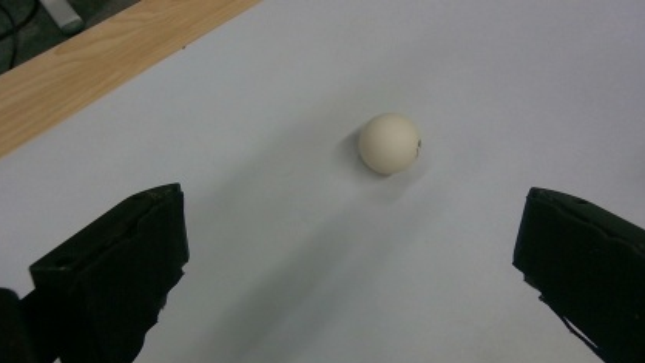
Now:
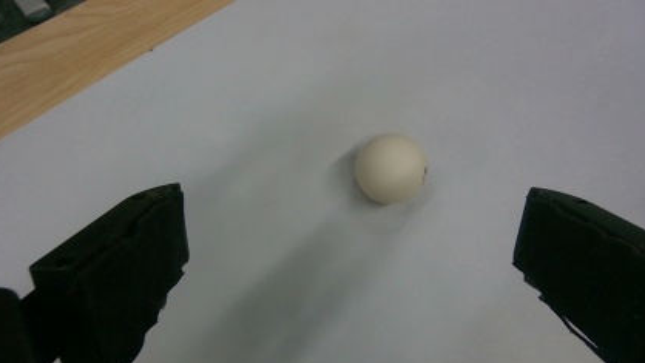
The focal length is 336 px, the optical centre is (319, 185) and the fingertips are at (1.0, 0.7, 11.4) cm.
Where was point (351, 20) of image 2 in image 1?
[358, 20]
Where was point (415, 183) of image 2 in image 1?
[410, 154]
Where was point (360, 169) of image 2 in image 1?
[362, 145]
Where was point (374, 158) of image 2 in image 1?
[373, 134]
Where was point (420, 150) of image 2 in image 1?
[415, 127]
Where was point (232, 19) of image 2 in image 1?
[254, 20]
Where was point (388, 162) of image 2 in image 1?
[386, 137]
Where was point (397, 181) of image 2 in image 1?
[393, 153]
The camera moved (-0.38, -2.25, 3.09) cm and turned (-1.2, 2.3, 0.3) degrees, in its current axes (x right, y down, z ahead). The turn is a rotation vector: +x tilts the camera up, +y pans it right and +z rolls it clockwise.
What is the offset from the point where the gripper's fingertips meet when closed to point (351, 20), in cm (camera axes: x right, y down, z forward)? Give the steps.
Same point in image 1: (358, 20)
Lens distortion: small
Corrected for the turn = (358, 20) rotated by (1.2, -2.3, -0.3) degrees = (344, 12)
Disparity in y = 12 − 20 = -8 px, too small to triangulate
Depth ≈ 26.1 cm
Right of the camera = (x − centre x) × depth / focal length = (351 − 319) × 26.1 / 336 = 2.5 cm
Down from the camera = (y − centre y) × depth / focal length = (20 − 185) × 26.1 / 336 = -12.8 cm
Offset = (right, down, depth) − fingertips = (2.5, -12.8, 26.1) − (1.0, 0.7, 11.4) = (1.5, -13.5, 14.7) cm
Between the fingers? no
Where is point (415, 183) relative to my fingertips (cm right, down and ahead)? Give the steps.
Same point in image 1: (410, 154)
Lens distortion: small
Corrected for the turn = (410, 154) rotated by (1.2, -2.3, -0.3) degrees = (396, 147)
Disparity in y = 147 − 183 = -36 px
Pixels from centre = 147 − 185 = -38 px
Depth = (focal length × move down − pixels from centre × move ahead) / disparity = (336 × (-2.25) − (-38) × 3.09) / (-36) = (-756 − (-117.42)) / (-36) = -638.58 / (-36) = 17.7 cm
Right of the camera = (x − centre x) × depth / focal length = (415 − 319) × 17.7 / 336 = 5.1 cm
Down from the camera = (y − centre y) × depth / focal length = (183 − 185) × 17.7 / 336 = -0.1 cm
Offset = (right, down, depth) − fingertips = (5.1, -0.1, 17.7) − (1.0, 0.7, 11.4) = (4.1, -0.8, 6.3) cm
Between the fingers? no
